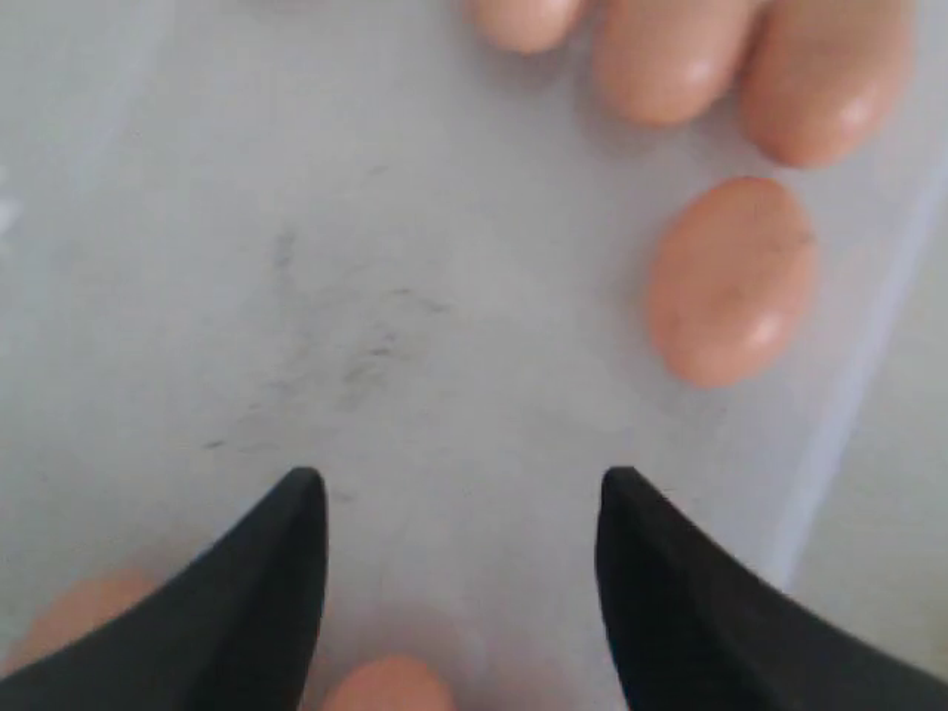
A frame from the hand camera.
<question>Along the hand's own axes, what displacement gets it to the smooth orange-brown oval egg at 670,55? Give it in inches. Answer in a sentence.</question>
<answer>The smooth orange-brown oval egg at 670,55 is 2 in right, 3 in up and 4 in forward.</answer>
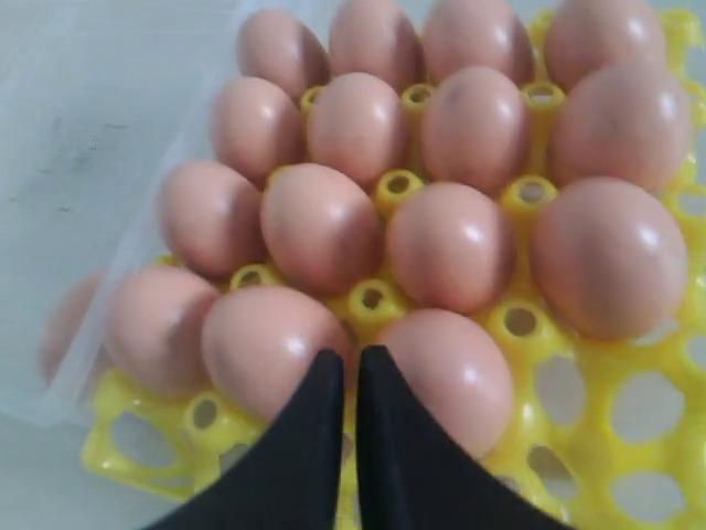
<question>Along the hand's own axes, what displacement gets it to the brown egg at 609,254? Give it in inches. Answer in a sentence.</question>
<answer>The brown egg at 609,254 is 2 in right, 1 in up and 1 in forward.</answer>
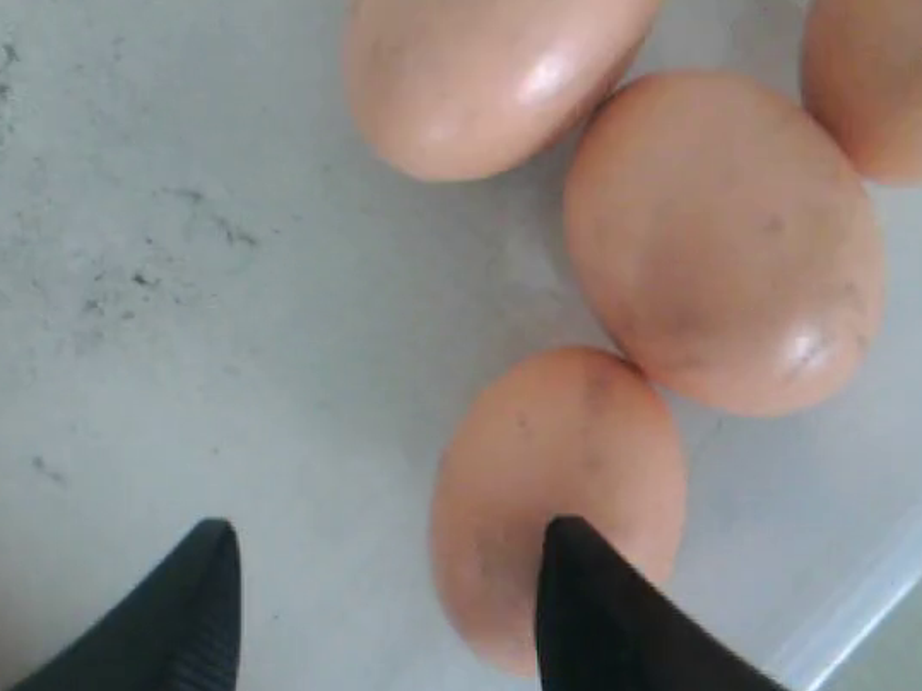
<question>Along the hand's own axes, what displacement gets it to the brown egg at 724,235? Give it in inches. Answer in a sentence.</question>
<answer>The brown egg at 724,235 is 2 in right, 2 in up and 1 in forward.</answer>
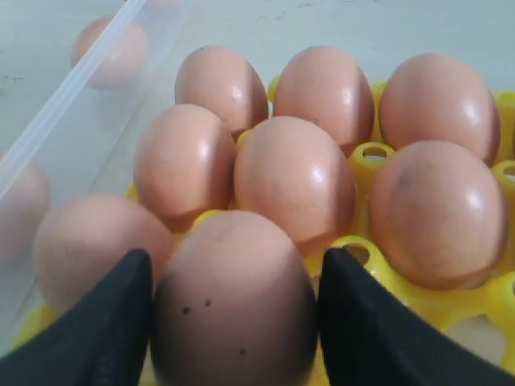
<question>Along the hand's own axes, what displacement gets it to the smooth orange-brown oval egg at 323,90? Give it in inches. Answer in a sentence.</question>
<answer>The smooth orange-brown oval egg at 323,90 is 1 in right, 1 in up and 3 in forward.</answer>
